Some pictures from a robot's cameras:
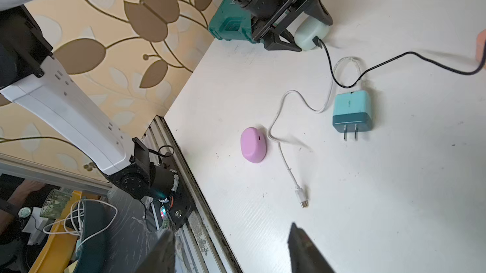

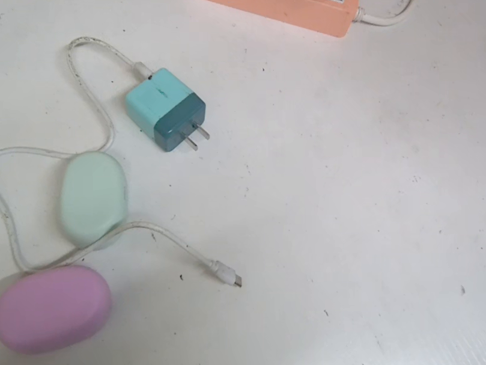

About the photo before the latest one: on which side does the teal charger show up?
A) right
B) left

A

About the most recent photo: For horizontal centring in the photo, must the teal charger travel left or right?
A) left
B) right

B

